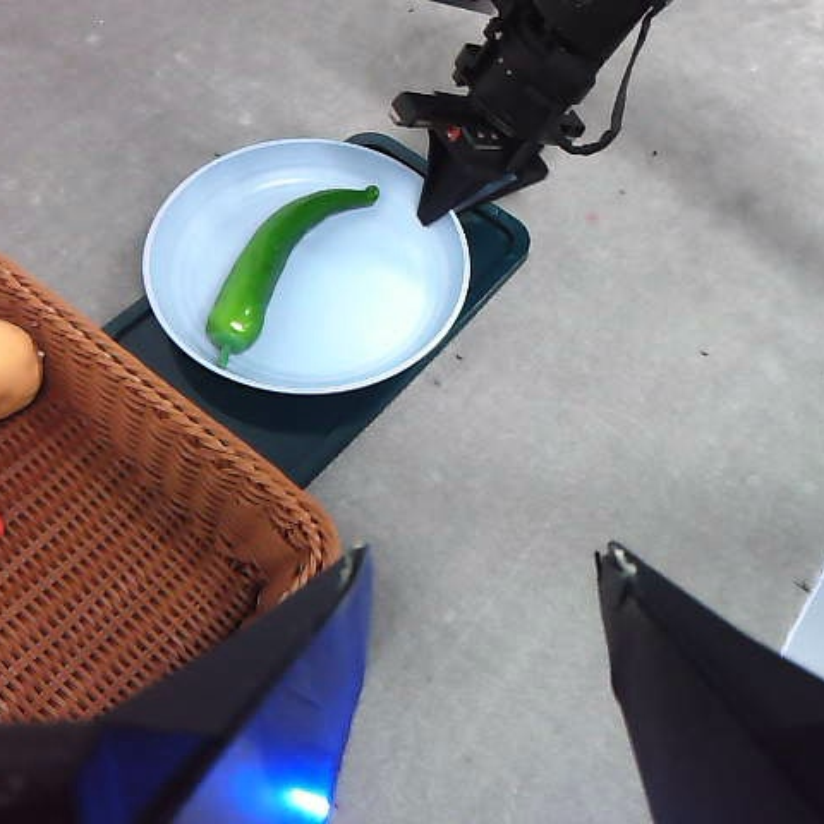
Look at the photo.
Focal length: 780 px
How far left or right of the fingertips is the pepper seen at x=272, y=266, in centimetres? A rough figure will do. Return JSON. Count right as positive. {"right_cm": -14}
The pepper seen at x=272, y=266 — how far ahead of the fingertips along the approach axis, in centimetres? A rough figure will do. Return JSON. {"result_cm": 38}
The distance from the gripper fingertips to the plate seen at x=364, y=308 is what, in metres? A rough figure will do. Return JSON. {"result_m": 0.40}
